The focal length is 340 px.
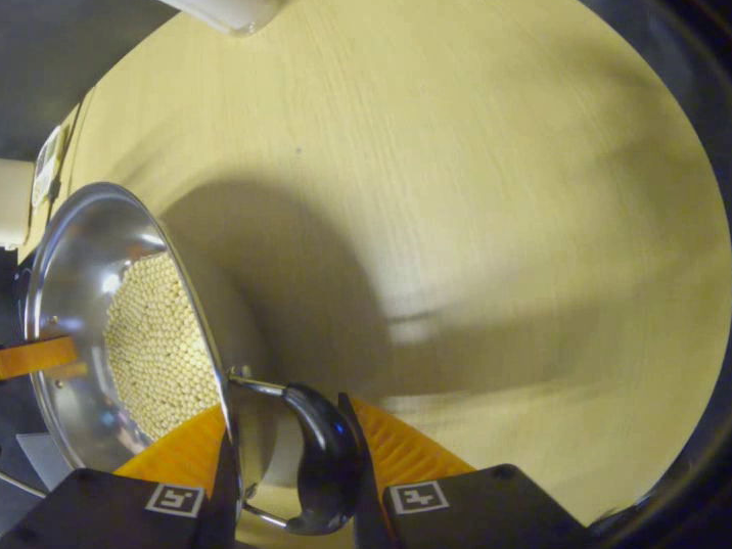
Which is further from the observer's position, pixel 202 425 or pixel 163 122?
pixel 163 122

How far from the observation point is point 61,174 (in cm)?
36.2

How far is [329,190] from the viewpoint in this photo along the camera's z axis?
197mm

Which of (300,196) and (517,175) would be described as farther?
(300,196)

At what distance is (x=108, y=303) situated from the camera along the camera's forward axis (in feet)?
0.73

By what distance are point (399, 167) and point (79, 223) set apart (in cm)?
23.4

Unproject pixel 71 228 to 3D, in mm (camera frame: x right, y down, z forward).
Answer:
(-222, -40, 174)

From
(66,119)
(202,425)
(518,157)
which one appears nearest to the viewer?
(202,425)

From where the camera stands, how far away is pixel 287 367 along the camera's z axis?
0.21 metres

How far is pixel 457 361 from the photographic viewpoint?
0.17 meters

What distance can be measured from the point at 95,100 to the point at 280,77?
0.41 m

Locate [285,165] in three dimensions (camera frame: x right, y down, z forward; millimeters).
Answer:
(-52, -84, 206)

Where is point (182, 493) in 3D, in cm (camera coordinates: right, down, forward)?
(-4.0, 6.3, 5.5)

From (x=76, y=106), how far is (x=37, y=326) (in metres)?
0.52

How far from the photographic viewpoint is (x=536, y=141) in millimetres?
154

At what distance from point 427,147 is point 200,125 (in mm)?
199

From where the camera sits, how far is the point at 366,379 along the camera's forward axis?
7.51 inches

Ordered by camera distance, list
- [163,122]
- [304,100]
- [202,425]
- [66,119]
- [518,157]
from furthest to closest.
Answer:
[66,119], [163,122], [304,100], [518,157], [202,425]

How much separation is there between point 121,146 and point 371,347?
0.38m

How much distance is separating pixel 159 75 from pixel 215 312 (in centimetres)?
36.7

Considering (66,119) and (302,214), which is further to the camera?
(66,119)

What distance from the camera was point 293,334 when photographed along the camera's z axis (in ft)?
0.68

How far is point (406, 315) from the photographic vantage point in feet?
0.60
